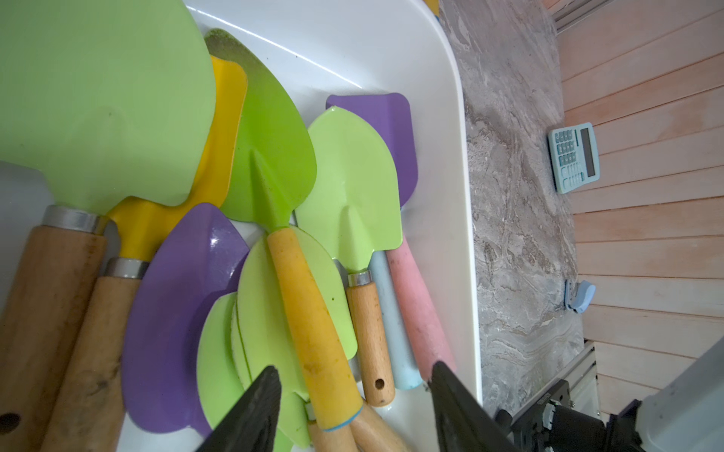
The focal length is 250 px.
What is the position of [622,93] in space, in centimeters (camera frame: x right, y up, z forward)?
(56.1, 27.1, 53.2)

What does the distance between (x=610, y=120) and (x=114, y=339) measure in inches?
32.70

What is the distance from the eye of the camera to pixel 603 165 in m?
0.557

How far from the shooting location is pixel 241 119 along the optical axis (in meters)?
0.145

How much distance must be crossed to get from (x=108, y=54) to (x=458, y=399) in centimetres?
17.7

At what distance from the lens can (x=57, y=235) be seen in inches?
3.85

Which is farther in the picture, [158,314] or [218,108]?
[218,108]

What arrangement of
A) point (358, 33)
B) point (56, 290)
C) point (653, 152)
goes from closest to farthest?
point (56, 290) < point (358, 33) < point (653, 152)

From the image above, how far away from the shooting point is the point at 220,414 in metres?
0.122

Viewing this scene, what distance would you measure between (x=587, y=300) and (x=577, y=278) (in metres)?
0.098

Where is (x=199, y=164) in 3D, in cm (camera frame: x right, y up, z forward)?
(-8.2, 3.3, 13.4)

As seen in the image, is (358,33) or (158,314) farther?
(358,33)

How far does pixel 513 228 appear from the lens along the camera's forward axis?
1.248 ft

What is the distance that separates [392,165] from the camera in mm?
173

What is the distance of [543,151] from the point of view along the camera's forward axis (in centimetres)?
47.6

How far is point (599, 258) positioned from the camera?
0.566 metres

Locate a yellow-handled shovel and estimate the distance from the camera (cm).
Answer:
(274,156), 15.5 cm

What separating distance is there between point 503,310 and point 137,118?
0.407m
